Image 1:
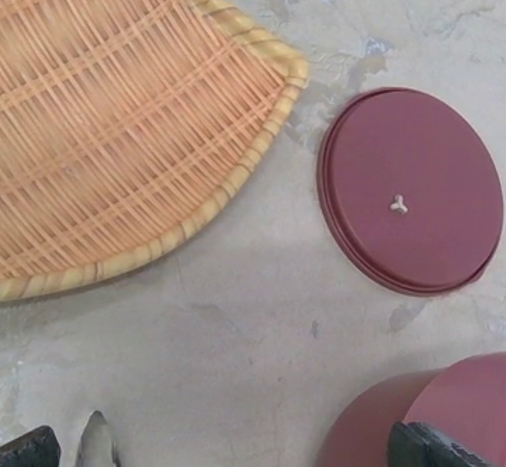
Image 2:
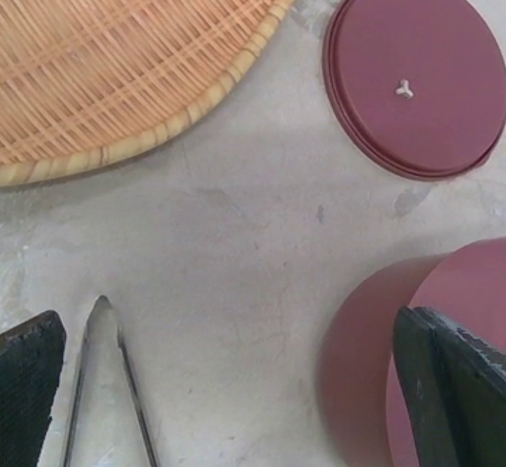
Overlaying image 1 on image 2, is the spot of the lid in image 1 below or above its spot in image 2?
below
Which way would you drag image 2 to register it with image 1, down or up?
down
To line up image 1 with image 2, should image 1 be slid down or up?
up
